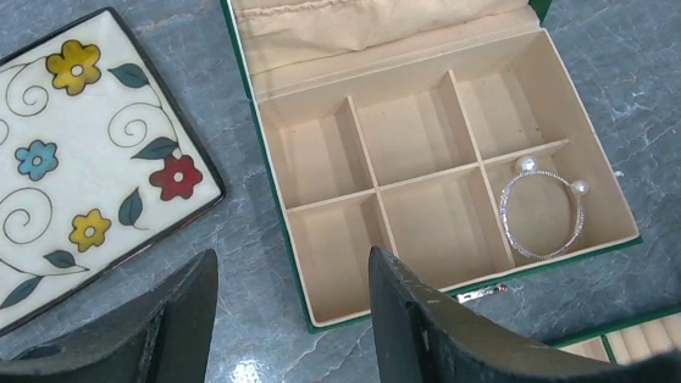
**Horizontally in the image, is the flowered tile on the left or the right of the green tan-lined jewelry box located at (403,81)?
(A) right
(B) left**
(B)

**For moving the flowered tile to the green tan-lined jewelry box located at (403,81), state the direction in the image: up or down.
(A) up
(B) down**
(A)

